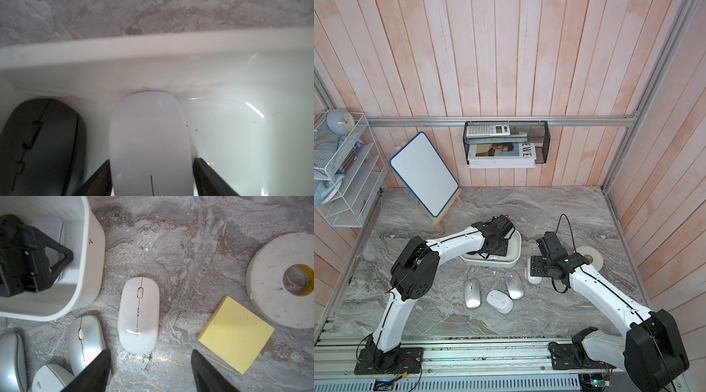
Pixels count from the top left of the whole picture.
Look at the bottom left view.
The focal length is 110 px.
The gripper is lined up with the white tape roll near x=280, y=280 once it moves 7.1 inches right and 1.3 inches up.
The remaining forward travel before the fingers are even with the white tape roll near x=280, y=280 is 3.3 inches.
